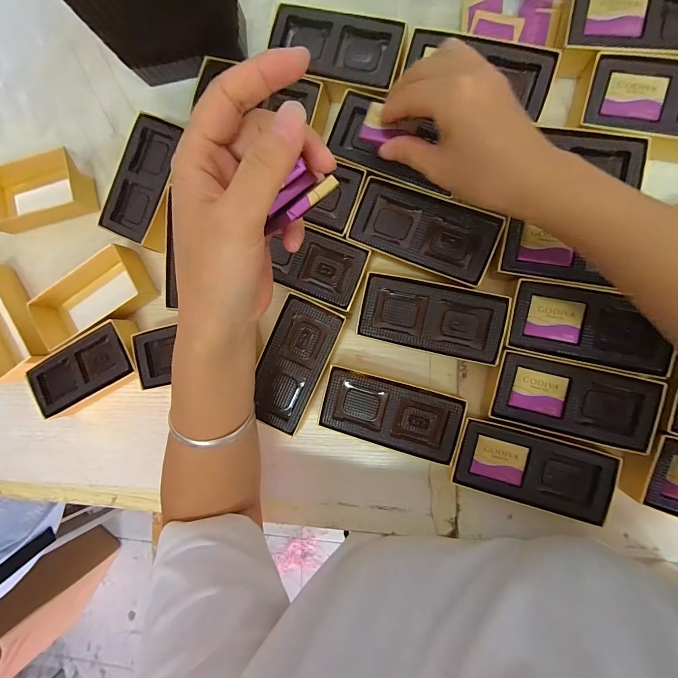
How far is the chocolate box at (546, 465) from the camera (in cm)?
27.9
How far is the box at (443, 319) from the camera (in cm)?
28.9
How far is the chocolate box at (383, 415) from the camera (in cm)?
29.6
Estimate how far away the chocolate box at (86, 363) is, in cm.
34.1
